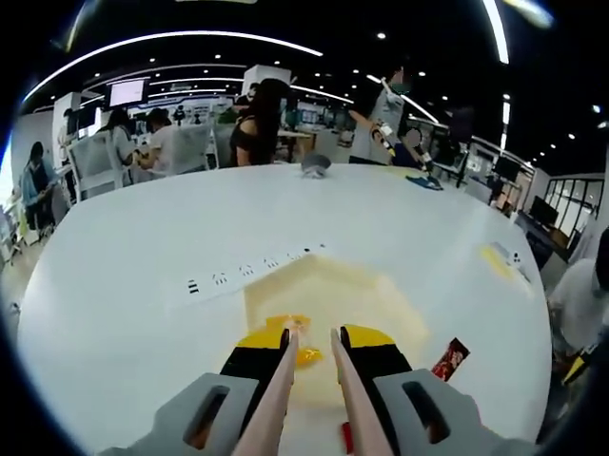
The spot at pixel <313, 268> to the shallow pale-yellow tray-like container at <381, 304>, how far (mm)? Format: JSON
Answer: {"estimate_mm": 108}
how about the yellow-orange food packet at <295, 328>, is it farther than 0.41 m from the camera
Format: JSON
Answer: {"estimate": false}
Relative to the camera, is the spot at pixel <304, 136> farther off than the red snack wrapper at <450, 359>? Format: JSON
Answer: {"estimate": true}
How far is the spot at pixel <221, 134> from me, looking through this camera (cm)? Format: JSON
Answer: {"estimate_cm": 129.7}
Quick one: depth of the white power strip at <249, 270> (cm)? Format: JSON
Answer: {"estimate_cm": 28.7}
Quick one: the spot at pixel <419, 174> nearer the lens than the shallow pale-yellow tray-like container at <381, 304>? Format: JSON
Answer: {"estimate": false}
